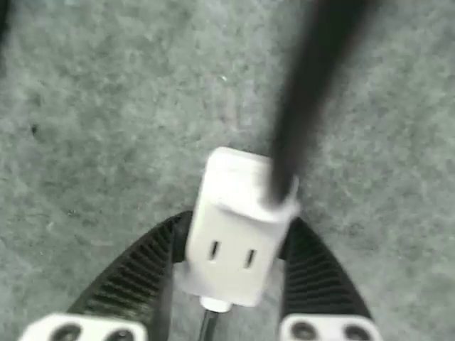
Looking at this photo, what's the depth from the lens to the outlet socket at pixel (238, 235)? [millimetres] 112 millimetres
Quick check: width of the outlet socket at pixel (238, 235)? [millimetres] 32 millimetres
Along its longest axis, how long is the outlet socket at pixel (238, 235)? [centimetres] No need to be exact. 6 centimetres
